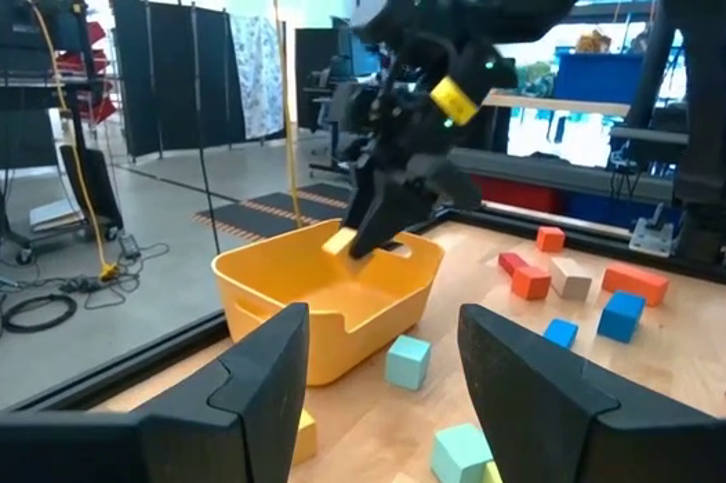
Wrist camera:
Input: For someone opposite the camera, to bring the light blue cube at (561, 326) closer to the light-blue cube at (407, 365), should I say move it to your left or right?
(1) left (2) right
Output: 2
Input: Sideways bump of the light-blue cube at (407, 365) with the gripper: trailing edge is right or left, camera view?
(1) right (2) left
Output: 2
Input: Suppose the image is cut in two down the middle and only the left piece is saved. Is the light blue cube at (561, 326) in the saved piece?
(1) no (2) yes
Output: 1
